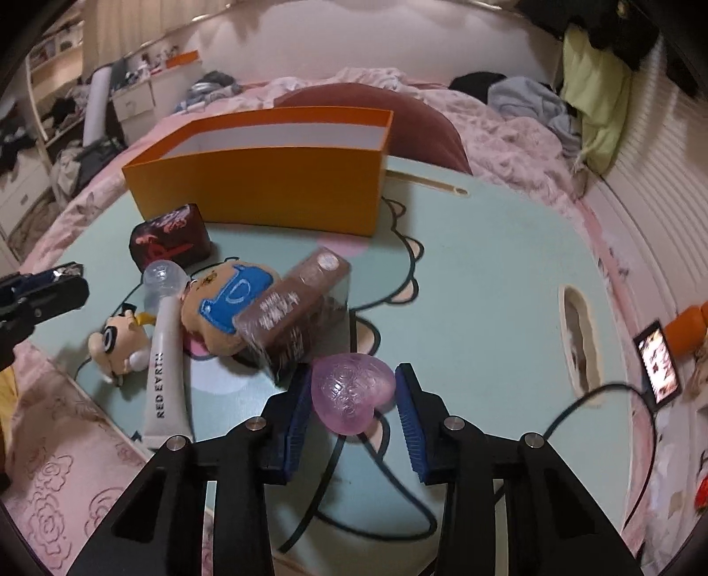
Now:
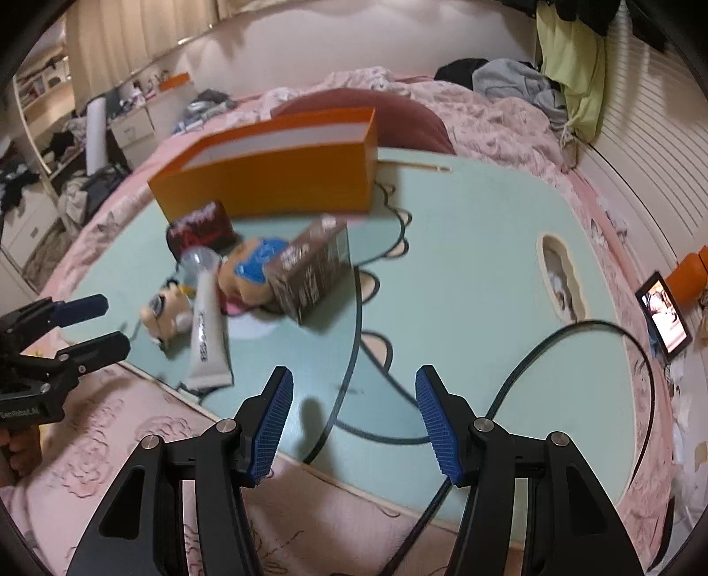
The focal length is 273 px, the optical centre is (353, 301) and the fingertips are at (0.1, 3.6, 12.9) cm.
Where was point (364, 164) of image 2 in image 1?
[376, 177]
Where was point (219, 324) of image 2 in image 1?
[180, 370]
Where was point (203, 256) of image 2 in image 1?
[168, 274]
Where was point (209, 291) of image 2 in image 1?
[170, 325]
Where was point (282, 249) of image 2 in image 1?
[262, 293]
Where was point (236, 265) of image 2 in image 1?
[201, 301]
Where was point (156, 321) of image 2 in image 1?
[107, 357]
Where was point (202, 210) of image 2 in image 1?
[174, 214]
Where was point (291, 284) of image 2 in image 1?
[270, 352]
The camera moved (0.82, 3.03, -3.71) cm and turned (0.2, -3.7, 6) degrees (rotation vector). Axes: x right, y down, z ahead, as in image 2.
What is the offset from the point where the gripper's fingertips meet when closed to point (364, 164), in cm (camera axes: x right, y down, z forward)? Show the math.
In image 1: (376, 177)
Lens distortion: small
With the camera's turn undone = (376, 177) rotated by (-0.2, 3.7, -6) degrees = (381, 175)
Disparity in x = 381 - 364 = 17 px
Pixels from centre = 381 - 353 = 28 px
Depth = (focal length · move right - pixels from centre · move ahead) / disparity = (273 · 0.82 - 28 · (-3.71)) / 17 = (223.86 - (-103.88)) / 17 = 327.74 / 17 = 19.3 cm
Right of the camera ≈ 0.8 cm
Down from the camera ≈ -10.6 cm
Offset = (right, down, depth) - fingertips = (0.8, -10.6, 19.3) - (0.1, 3.6, 12.9) = (0.7, -14.2, 6.4) cm
Would the fingertips close on that exact spot? no
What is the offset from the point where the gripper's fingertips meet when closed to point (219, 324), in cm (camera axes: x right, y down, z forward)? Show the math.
In image 1: (180, 370)
Lens distortion: too large to triangulate
Depth by eye ≈ 16.0 cm
Right of the camera ≈ -8.6 cm
Down from the camera ≈ 1.5 cm
Offset = (right, down, depth) - fingertips = (-8.6, 1.5, 16.0) - (0.1, 3.6, 12.9) = (-8.7, -2.1, 3.1) cm
Would the fingertips close on that exact spot? no
